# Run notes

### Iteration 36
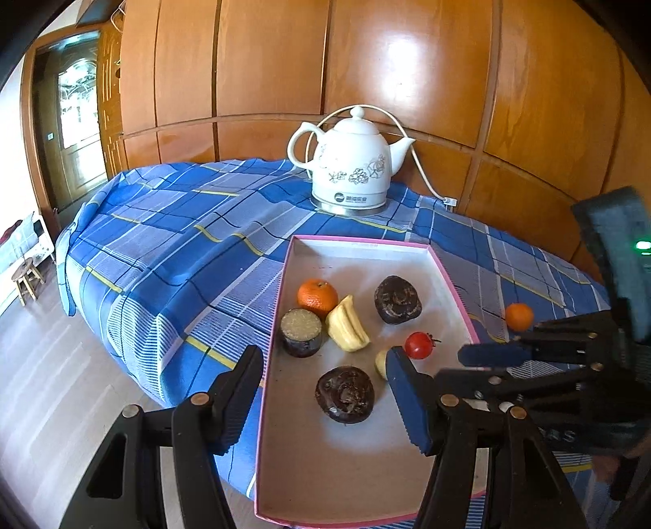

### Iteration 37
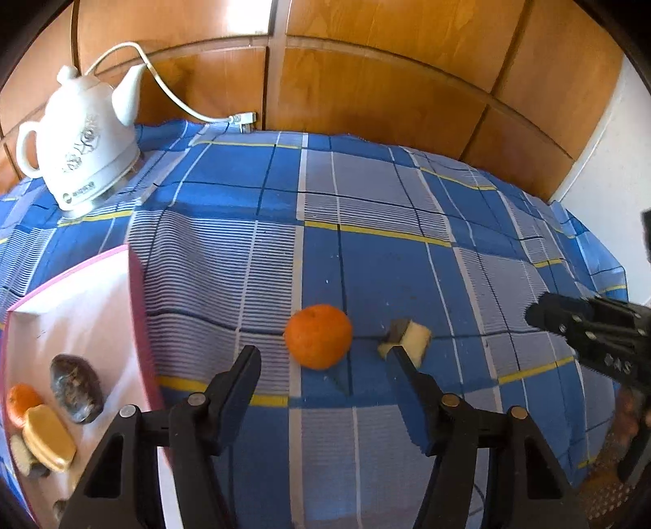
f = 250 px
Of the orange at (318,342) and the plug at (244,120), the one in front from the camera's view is the orange.
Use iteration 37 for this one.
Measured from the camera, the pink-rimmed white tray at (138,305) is 5.5 inches away.
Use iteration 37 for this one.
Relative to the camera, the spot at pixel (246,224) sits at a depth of 8.5 inches.
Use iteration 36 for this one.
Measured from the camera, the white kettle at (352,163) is 14.9 inches away.
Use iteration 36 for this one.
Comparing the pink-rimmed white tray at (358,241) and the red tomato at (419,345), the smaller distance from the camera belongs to the red tomato.
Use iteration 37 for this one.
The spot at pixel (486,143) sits 14.6 inches from the camera.
